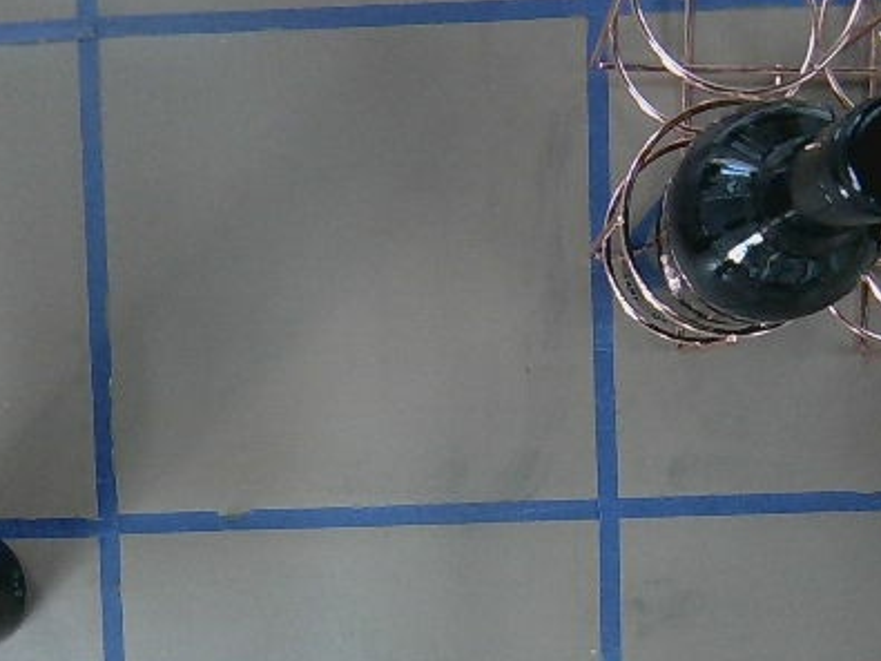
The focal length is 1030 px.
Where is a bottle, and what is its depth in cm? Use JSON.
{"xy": [783, 197], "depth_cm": 29.2}
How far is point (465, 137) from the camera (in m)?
0.490
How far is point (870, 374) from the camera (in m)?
0.493
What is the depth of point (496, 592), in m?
0.503
